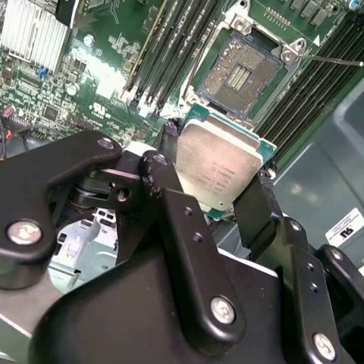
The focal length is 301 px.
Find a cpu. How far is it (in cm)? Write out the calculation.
Location: (215, 162)
Opposite edges: (177, 140), (250, 181)
Apparent span = √((250 - 177)² + (181 - 140)²) = 84 px
Physical span ≈ 4.2 cm
Distance = focal length · physical span / apparent span = 301 · 4.2 / 84 = 15.1 cm
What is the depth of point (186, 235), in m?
0.078
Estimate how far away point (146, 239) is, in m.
0.094
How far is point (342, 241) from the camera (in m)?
0.202
